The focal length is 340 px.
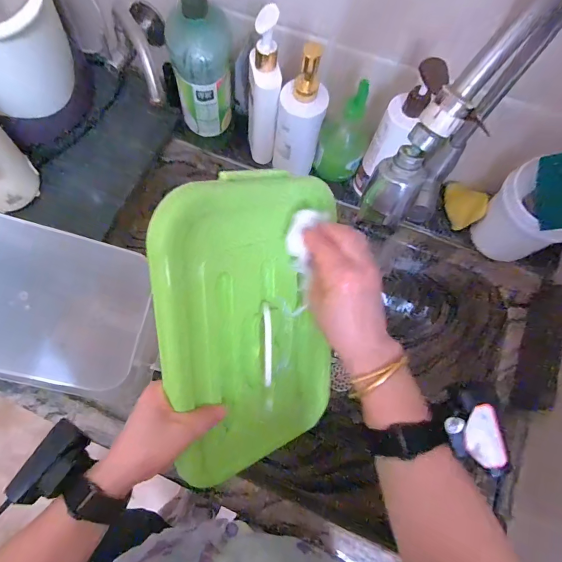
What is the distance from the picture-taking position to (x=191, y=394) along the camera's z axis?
0.994ft

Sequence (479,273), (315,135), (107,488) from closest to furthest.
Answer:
(107,488), (315,135), (479,273)

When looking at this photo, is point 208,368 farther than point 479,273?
No

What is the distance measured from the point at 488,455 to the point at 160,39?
2.515 feet

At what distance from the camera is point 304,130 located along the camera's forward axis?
58.5cm

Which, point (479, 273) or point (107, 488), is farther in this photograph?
point (479, 273)

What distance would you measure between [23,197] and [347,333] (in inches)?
23.54

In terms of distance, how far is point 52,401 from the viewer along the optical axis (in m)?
0.519

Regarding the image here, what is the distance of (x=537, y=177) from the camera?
0.550 meters

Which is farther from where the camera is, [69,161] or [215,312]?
[69,161]

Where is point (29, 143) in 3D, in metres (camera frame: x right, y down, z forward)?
(-0.430, -0.232, 0.569)

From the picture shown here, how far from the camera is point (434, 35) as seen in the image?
52.6 cm

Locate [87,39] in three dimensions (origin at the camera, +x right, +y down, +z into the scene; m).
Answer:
(-0.366, -0.446, 0.659)

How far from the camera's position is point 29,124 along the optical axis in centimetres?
56.0

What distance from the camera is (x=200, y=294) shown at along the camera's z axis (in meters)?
0.285

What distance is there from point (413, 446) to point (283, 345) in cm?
16.3

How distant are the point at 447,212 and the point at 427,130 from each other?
403 mm

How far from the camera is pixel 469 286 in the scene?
0.687 meters

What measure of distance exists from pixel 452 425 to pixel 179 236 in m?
0.257

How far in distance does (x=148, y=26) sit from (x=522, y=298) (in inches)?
31.57

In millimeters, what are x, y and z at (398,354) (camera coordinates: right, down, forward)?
(103, 68, 318)

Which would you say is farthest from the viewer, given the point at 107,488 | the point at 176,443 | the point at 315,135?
the point at 315,135

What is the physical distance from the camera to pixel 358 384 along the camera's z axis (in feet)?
1.009
